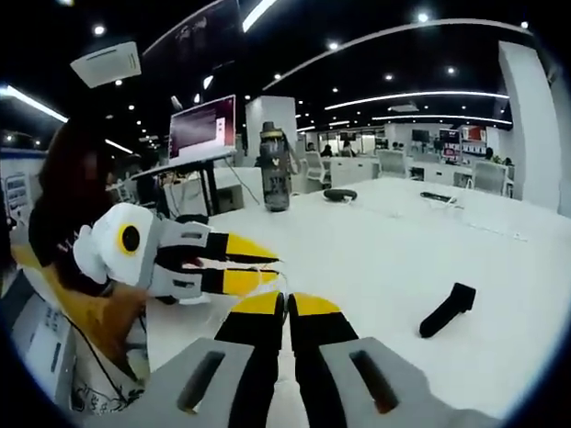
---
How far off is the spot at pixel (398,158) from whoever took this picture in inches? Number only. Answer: 80.0
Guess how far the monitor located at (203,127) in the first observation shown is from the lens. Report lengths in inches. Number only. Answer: 28.0
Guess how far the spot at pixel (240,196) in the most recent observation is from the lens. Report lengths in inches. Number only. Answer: 87.5
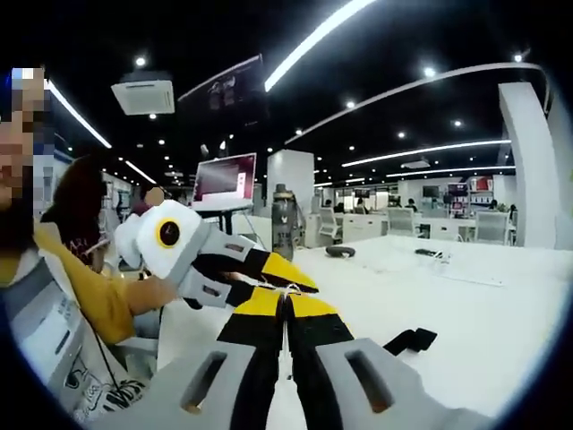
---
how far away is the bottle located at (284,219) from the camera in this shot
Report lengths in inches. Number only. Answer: 22.8
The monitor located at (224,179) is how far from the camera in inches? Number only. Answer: 34.5
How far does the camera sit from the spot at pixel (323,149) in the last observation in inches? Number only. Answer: 204.8
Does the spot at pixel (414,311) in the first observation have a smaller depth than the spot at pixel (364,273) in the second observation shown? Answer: yep
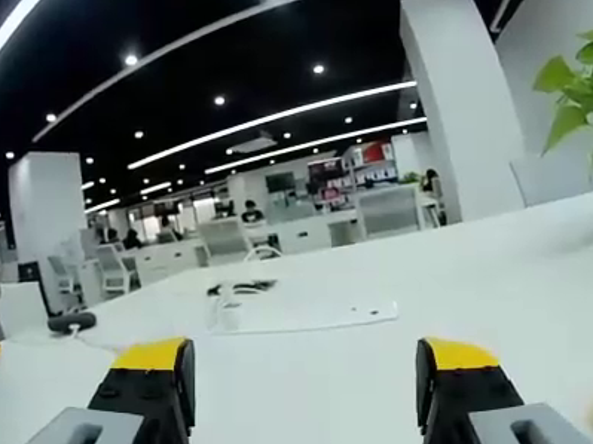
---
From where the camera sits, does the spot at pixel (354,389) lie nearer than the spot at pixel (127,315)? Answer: yep
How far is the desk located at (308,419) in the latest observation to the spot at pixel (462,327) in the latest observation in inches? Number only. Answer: 7.5
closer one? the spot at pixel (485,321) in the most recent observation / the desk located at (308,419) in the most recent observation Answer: desk located at (308,419) in the most recent observation
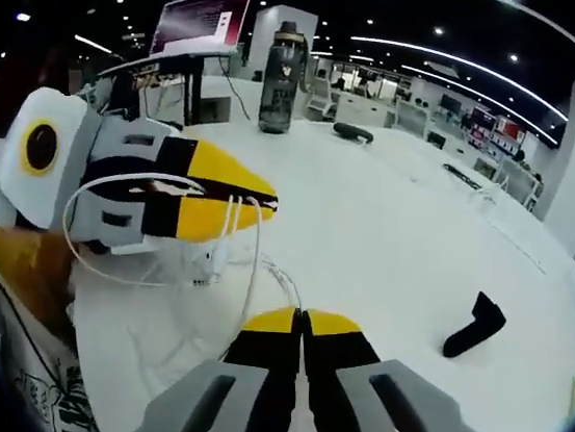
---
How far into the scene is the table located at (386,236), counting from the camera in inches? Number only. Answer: 8.4
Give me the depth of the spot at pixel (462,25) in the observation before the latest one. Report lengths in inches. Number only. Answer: 82.4
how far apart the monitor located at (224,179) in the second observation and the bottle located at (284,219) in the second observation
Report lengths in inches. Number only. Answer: 18.0
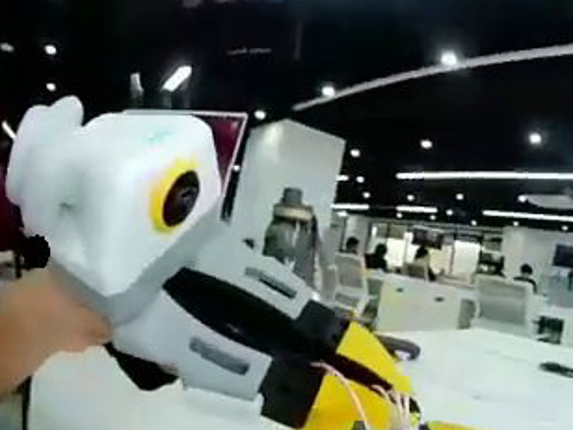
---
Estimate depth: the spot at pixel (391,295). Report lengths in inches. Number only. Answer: 124.2
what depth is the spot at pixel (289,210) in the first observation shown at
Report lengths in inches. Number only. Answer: 21.5
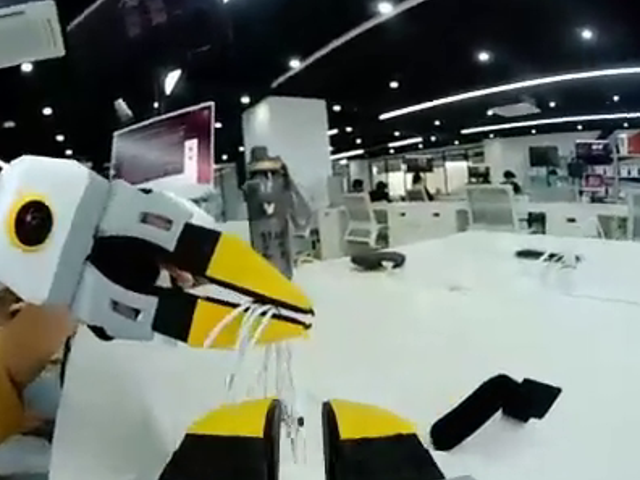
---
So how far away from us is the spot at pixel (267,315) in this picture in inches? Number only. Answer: 5.3
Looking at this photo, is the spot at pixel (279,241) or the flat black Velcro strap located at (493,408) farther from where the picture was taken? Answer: spot at pixel (279,241)
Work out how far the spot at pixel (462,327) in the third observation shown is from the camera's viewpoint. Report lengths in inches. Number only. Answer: 11.1
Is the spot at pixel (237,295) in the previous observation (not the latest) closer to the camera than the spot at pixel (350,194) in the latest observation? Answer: yep
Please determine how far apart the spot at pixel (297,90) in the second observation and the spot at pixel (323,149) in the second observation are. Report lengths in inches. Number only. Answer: 105.9
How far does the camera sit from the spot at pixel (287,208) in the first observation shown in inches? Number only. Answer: 21.7
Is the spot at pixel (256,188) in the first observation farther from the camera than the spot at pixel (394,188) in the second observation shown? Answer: nope
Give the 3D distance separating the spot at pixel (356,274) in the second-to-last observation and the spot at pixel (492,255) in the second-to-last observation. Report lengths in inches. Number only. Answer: 93.2
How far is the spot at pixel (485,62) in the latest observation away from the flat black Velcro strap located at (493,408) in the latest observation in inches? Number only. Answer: 198.6
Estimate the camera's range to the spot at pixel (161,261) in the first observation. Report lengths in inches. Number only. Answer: 6.4
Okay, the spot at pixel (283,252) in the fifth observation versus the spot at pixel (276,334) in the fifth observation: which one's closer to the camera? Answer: spot at pixel (276,334) in the fifth observation
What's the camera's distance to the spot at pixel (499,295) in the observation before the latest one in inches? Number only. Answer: 88.6
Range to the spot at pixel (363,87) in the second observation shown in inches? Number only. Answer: 93.3
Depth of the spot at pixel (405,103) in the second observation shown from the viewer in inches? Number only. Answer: 97.9
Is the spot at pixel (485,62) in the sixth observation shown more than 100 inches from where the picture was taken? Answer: yep
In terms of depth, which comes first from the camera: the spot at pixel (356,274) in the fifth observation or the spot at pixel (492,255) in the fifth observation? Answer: spot at pixel (356,274) in the fifth observation
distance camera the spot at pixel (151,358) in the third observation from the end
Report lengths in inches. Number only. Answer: 3.3
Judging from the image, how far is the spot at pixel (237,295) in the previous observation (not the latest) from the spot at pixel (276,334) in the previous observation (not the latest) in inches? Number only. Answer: 1.0
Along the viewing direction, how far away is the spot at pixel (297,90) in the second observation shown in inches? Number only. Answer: 105.3
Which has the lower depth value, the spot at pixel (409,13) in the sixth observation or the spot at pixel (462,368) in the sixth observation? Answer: spot at pixel (462,368) in the sixth observation
